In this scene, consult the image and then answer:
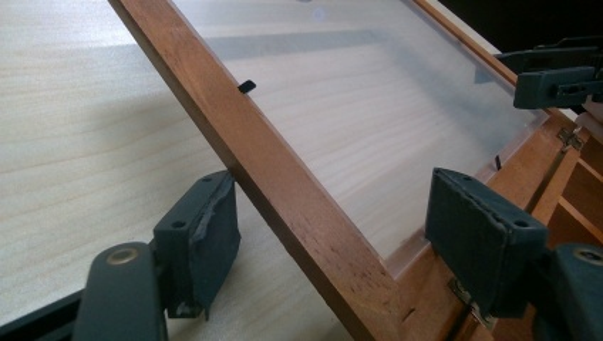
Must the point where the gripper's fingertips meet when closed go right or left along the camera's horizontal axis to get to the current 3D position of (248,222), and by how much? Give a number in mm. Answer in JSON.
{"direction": "left", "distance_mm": 33}

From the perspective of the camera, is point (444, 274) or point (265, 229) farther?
point (265, 229)

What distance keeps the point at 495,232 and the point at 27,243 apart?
0.136m

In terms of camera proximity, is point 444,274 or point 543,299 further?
point 444,274

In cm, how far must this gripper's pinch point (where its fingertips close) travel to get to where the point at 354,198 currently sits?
5.3

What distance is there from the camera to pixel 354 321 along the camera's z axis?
7.2 cm

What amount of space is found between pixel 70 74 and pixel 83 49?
0.068 ft

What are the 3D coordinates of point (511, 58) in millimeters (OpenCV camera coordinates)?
(180, -96, 262)

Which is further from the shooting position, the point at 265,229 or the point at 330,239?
the point at 265,229

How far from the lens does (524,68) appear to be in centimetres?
26.0

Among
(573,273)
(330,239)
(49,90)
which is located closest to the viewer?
(573,273)

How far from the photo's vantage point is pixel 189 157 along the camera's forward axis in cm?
14.2

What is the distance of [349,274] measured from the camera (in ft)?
0.250

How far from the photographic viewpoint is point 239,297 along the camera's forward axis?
115 millimetres

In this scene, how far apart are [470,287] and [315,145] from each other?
0.375 ft

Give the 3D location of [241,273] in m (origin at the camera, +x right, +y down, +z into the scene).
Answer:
(-0.024, 0.040, 0.120)

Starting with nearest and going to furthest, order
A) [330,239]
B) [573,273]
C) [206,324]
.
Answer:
1. [573,273]
2. [330,239]
3. [206,324]

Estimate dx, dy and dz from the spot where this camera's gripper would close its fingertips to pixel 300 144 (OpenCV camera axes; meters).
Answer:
(-0.010, -0.022, 0.059)

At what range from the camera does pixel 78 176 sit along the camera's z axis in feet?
0.387

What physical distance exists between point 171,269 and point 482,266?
7.1cm

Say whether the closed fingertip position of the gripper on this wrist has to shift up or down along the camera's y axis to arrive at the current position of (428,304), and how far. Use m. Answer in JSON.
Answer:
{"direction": "down", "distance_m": 0.027}

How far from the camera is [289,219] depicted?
8.0 cm

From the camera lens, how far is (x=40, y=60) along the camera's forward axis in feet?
0.465

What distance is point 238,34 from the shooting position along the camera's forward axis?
0.214 meters

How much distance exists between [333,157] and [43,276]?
134 millimetres

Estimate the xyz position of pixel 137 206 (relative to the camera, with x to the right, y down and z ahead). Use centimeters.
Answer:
(-6.4, 1.4, 12.0)
